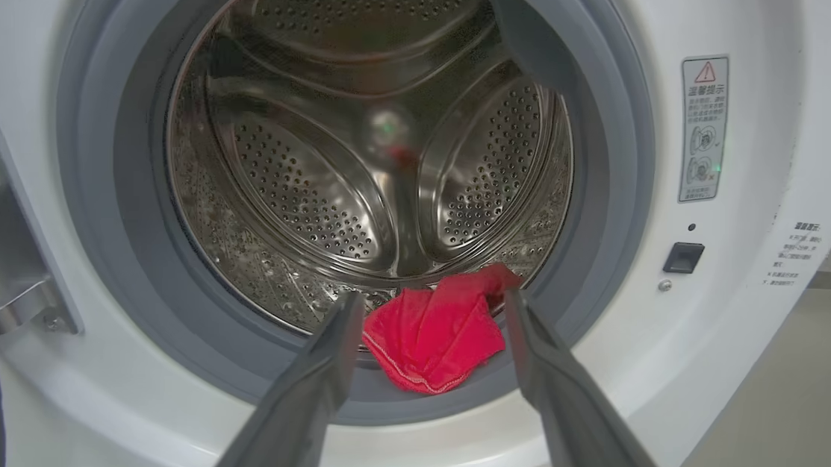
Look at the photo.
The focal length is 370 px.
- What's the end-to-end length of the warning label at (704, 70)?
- about 8 cm
